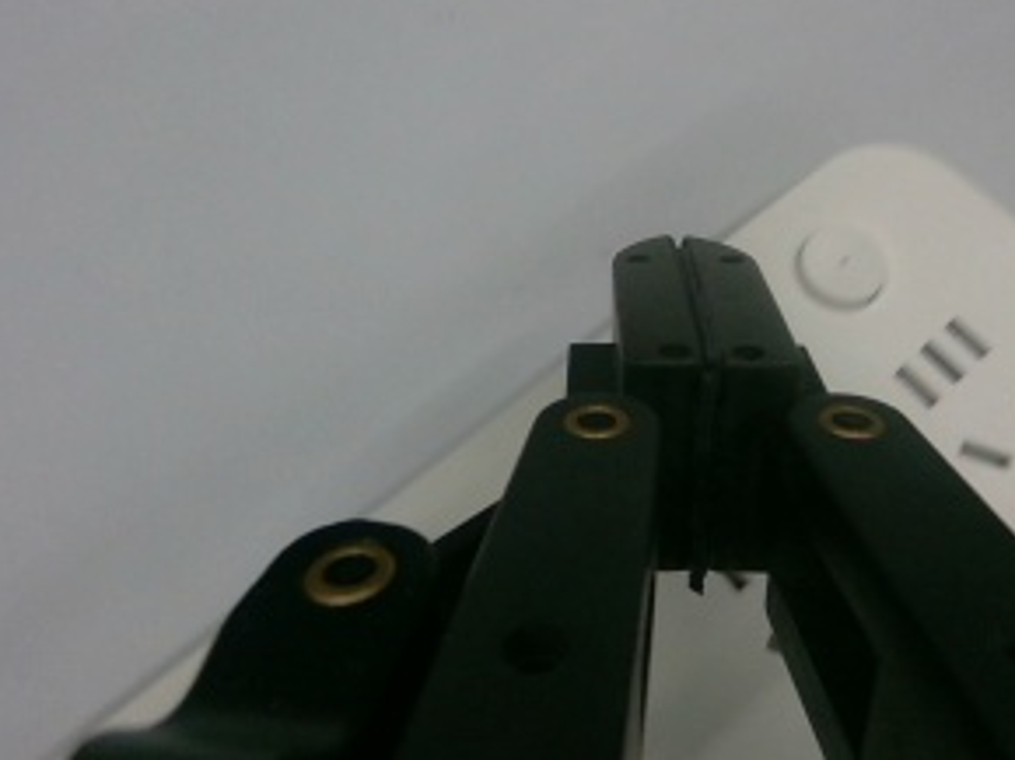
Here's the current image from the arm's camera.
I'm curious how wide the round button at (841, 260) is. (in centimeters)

1.4 cm

